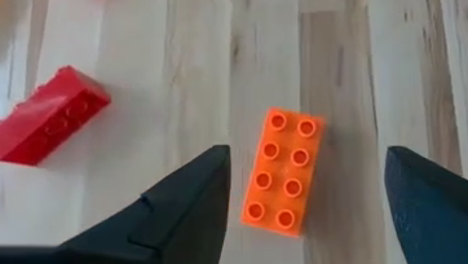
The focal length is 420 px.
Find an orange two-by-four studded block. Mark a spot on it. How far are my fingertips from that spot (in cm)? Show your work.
Where the fingertips would meet: pixel (316, 167), depth: about 11.0 cm
Orange two-by-four studded block: pixel (292, 130), depth: about 22.7 cm
Forward = object depth - fingertip depth = 22.7 - 11.0 = 11.7 cm
Right of the fingertips: about -0.2 cm
Down from the fingertips: about 0.0 cm
Distance = sqrt(forward^2 + right^2 + down^2) = sqrt(11.7^2 + (-0.2)^2 + 0.0^2) = 11.7 cm
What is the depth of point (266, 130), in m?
0.228
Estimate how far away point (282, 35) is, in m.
0.264
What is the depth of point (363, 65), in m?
0.251
